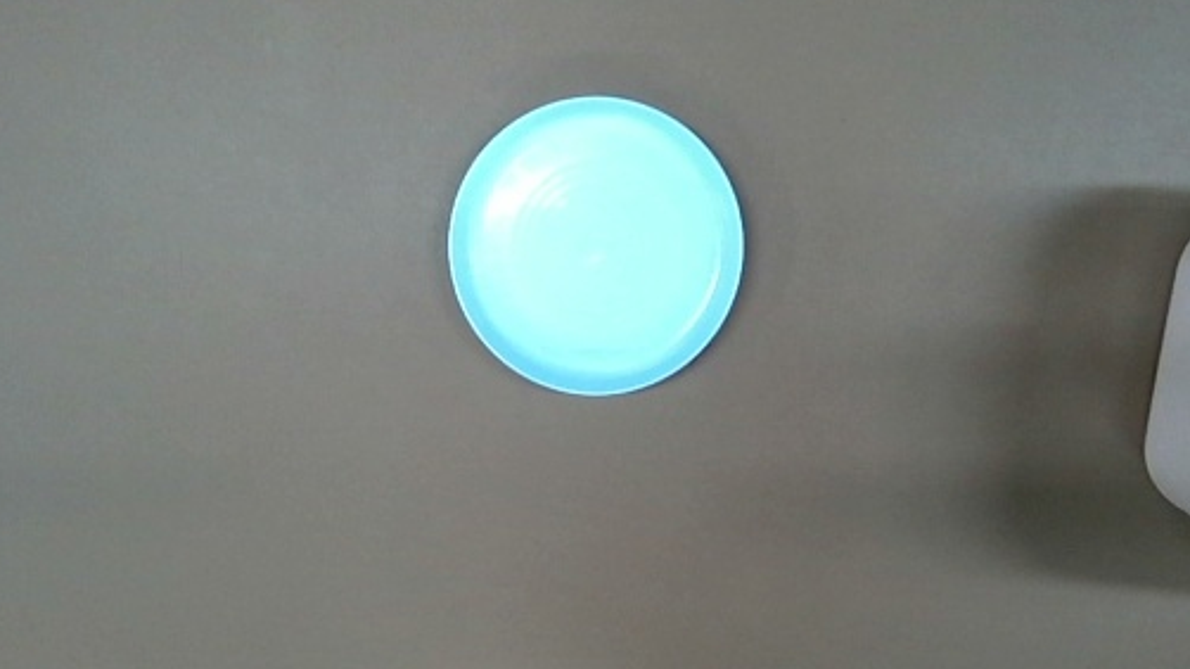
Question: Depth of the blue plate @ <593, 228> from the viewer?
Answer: 23.1 in.

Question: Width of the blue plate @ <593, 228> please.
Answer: 7.3 in.

